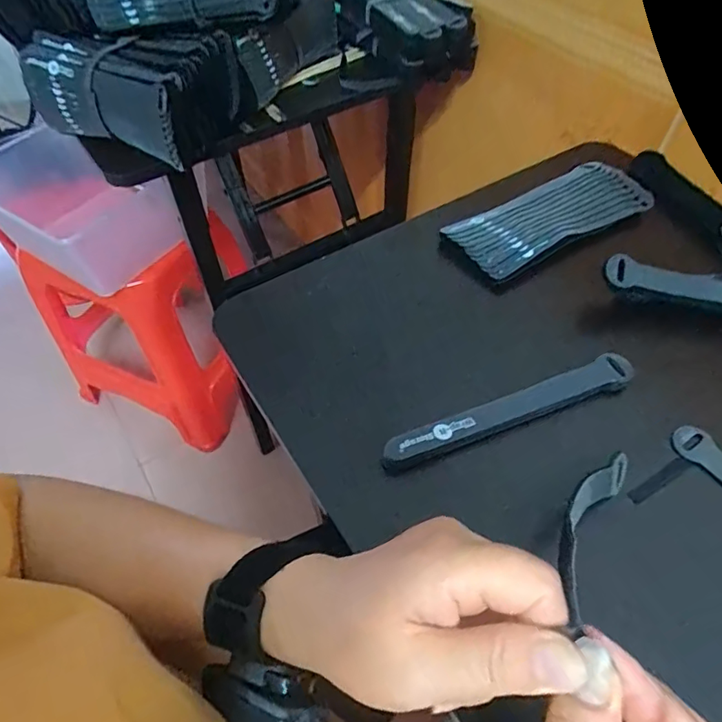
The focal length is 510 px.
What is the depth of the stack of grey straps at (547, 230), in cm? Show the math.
Endpoints: (467, 257), (635, 181)
Physical size ≈ 17.9 cm
Apparent size = sqrt((635 - 467)^2 + (257 - 181)^2) = 184 px
Distance = focal length * physical size / apparent size = 510 * 17.9 / 184 = 49.6 cm
